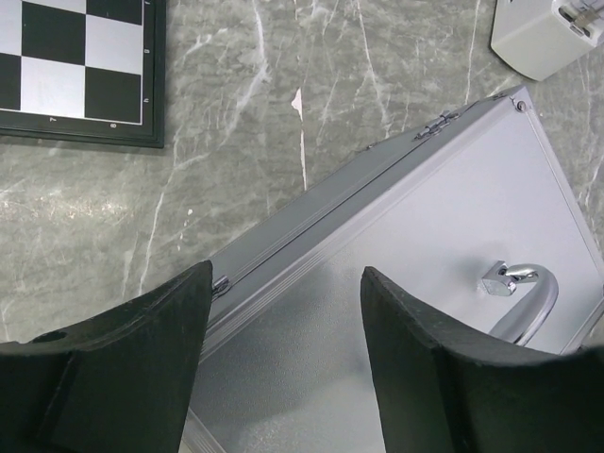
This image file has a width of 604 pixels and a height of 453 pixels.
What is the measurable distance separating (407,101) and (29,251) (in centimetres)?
35.3

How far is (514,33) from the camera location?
400 millimetres

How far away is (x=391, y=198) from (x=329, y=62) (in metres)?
0.222

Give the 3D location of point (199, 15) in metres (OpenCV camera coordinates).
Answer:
(-0.082, -0.174, 0.298)

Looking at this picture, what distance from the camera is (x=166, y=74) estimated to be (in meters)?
0.287

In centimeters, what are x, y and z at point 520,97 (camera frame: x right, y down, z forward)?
(12.6, -7.5, 21.0)

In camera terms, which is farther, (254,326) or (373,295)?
(254,326)

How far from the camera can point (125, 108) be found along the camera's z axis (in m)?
0.256

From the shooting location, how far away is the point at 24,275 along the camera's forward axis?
24.7 cm

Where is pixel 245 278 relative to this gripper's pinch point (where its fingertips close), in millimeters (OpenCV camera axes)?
(-18, 4, 12)

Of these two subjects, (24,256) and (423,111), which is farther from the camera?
(423,111)

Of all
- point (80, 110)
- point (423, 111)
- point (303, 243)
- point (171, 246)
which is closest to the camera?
point (303, 243)

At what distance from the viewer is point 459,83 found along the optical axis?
40.8 centimetres

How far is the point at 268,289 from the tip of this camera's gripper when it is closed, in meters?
0.010

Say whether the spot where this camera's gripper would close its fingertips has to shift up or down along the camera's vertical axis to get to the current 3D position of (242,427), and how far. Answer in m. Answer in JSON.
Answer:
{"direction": "down", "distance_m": 0.059}

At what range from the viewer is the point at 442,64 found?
399 mm

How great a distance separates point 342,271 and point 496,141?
11.9cm

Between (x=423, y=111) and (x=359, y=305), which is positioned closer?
(x=359, y=305)

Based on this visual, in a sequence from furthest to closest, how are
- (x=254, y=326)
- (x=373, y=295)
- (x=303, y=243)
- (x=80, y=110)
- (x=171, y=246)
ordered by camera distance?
(x=171, y=246) → (x=80, y=110) → (x=303, y=243) → (x=254, y=326) → (x=373, y=295)

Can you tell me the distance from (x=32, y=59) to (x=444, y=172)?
0.263 metres

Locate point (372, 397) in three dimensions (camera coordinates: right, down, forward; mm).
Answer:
(32, 76, 166)

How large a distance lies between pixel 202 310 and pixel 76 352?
0.074 metres

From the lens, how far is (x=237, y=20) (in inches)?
12.22

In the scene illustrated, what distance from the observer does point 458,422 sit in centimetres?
6.1

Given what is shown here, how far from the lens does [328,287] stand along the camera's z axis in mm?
159

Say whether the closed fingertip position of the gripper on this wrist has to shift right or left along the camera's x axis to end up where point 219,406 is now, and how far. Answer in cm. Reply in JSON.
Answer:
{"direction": "left", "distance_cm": 2.5}

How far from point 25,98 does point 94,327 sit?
8.91 inches
